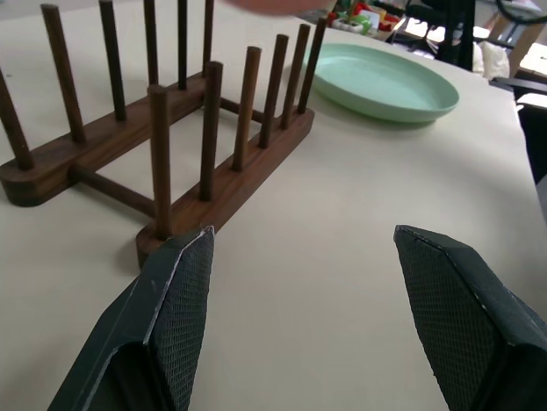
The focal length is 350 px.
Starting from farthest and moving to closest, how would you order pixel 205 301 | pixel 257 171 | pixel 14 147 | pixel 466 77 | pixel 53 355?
pixel 466 77, pixel 257 171, pixel 14 147, pixel 53 355, pixel 205 301

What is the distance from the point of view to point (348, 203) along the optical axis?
9.76 inches

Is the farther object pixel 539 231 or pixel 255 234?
pixel 539 231

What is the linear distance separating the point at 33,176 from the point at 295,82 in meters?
0.178

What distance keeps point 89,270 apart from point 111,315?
0.393ft

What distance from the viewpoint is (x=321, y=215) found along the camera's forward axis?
0.232 meters

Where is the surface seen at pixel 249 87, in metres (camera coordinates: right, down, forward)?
(-0.013, -0.064, 0.188)

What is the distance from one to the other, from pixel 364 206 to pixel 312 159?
0.063m

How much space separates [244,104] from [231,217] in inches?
2.69

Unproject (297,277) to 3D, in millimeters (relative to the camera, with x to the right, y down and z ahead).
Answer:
(13, 39, 187)

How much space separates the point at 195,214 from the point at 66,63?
0.112m

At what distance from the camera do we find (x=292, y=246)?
0.205 m

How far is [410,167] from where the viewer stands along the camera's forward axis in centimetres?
30.5

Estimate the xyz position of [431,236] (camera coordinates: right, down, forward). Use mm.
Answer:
(40, 8, 87)

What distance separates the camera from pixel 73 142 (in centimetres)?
21.7

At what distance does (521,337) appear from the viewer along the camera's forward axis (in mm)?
57

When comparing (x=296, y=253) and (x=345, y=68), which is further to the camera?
(x=345, y=68)

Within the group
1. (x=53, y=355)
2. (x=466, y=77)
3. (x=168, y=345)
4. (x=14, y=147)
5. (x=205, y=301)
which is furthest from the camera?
(x=466, y=77)

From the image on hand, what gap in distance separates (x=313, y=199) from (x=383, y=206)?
2.07 inches

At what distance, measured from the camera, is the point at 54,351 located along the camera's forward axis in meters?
0.135

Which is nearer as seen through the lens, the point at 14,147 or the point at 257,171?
the point at 14,147

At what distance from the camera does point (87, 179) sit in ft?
0.671

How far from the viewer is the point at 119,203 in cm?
20.7
